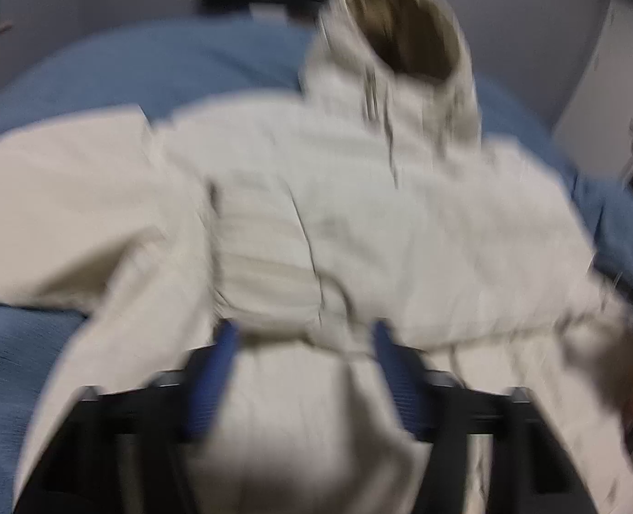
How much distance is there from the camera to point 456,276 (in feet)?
0.707

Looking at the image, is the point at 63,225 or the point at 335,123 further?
the point at 335,123

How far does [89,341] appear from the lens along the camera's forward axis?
9.9 centimetres

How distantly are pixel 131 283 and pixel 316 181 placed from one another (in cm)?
17.1

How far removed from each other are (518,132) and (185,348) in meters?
0.660

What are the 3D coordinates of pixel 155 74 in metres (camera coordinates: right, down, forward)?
(-0.254, -0.292, 0.326)

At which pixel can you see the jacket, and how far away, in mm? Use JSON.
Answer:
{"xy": [397, 210], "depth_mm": 247}

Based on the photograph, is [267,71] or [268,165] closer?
[268,165]

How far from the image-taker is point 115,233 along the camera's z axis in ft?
0.450

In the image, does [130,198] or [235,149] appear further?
[235,149]

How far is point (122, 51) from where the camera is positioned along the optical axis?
388mm

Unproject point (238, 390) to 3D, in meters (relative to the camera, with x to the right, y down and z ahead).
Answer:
(-0.037, 0.064, 0.122)

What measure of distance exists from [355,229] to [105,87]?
438 mm

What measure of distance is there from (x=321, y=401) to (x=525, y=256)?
26.1cm

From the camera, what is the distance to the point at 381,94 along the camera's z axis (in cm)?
29.1

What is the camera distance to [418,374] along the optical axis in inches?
3.26

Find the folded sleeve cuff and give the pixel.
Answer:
(269, 275)

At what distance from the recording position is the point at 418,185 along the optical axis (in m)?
0.276

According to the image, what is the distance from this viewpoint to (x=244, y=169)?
225 mm
